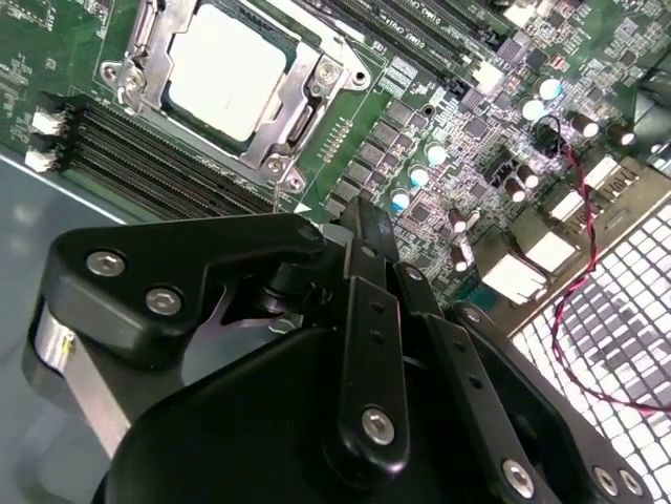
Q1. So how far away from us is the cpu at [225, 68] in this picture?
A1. Around 16.9cm.

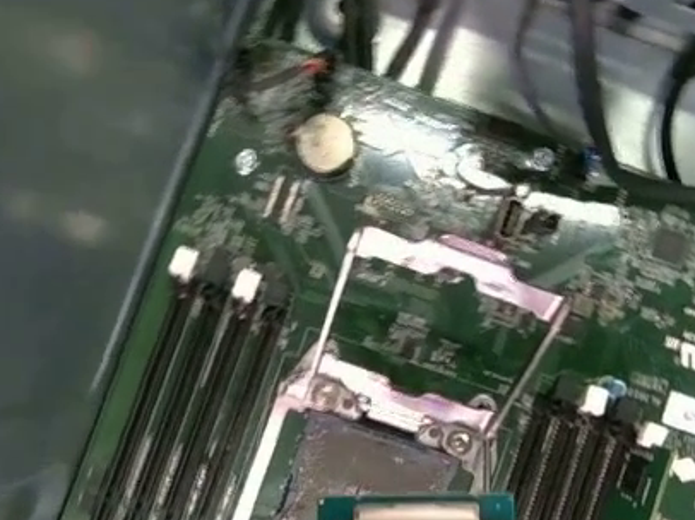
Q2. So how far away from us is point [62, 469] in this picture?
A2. Around 21.2cm.

